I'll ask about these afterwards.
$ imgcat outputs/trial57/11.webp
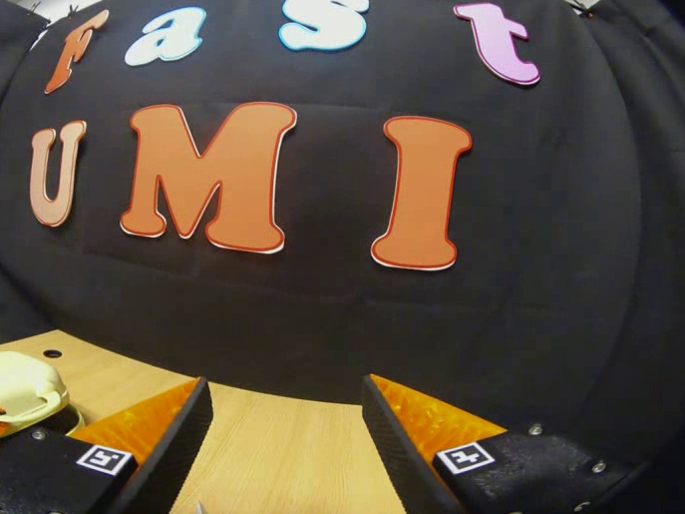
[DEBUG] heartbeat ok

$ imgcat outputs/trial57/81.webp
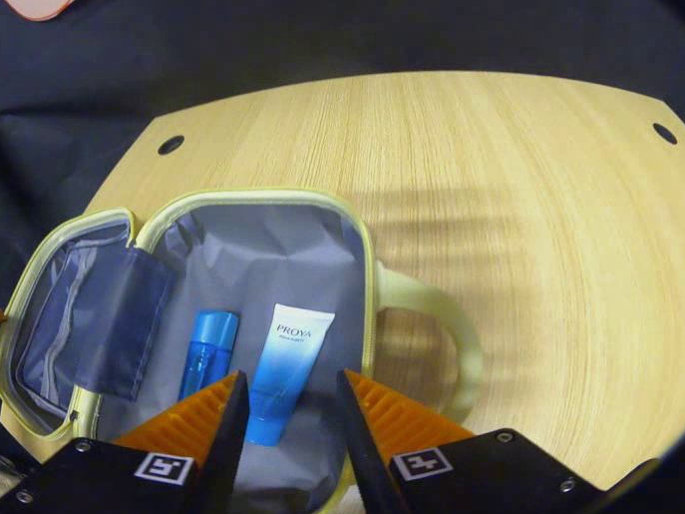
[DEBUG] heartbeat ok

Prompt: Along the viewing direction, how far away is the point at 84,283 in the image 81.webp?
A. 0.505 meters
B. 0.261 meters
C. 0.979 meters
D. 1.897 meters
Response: B

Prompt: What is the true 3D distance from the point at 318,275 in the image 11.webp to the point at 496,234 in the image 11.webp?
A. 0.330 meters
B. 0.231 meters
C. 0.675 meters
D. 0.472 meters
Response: A

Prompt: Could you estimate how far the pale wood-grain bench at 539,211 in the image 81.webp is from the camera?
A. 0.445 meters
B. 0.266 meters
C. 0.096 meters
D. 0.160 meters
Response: B

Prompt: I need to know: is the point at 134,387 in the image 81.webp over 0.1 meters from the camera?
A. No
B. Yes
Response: B

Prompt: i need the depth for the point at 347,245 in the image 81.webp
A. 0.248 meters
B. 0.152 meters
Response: A

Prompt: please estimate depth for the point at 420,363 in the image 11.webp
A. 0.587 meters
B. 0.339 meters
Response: A

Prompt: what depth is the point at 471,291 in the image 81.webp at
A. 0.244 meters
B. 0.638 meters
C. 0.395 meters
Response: A

